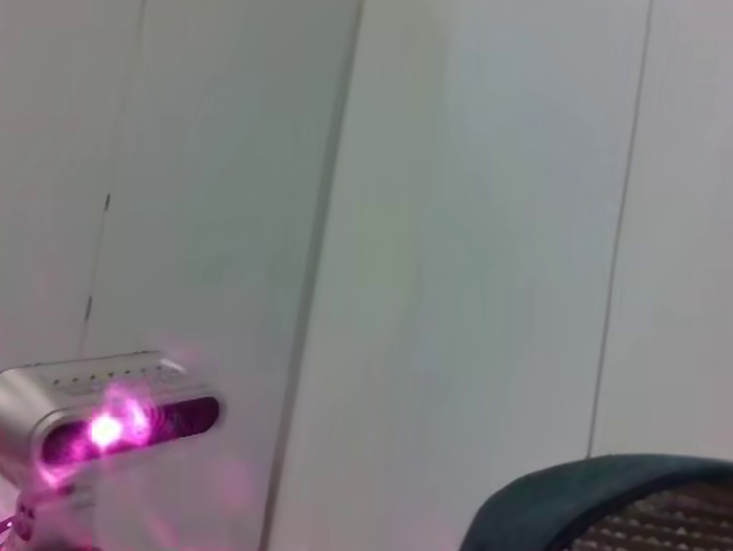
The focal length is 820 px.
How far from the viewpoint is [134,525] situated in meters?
1.349

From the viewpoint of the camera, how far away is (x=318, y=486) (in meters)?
1.199

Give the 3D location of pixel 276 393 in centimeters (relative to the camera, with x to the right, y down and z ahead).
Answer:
(-15.1, 19.8, 137.5)

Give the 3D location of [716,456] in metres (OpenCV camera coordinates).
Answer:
(0.246, 0.128, 0.585)

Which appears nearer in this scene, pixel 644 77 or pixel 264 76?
pixel 644 77

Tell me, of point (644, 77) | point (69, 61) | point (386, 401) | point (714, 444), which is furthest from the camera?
point (69, 61)

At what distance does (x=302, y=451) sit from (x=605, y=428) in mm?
683

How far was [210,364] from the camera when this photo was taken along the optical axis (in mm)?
1349

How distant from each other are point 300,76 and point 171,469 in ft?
2.235

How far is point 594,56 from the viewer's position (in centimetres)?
76.9

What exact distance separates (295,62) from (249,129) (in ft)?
0.444

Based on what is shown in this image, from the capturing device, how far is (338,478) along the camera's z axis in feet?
3.730

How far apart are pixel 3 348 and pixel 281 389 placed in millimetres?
440

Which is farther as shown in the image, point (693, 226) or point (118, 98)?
point (118, 98)

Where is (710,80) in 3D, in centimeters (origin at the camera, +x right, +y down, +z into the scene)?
(26.5, -15.0, 63.7)

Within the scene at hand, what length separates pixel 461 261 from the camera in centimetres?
92.5

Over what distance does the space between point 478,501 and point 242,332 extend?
0.634 metres

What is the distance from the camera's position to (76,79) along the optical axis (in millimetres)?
1282

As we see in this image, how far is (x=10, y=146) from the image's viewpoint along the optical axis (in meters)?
1.268

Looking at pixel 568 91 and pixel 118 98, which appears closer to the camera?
pixel 568 91

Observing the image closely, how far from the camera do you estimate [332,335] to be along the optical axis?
4.073 feet

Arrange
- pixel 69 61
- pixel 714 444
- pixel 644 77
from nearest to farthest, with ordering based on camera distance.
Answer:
pixel 714 444 < pixel 644 77 < pixel 69 61

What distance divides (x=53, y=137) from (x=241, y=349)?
0.446 m
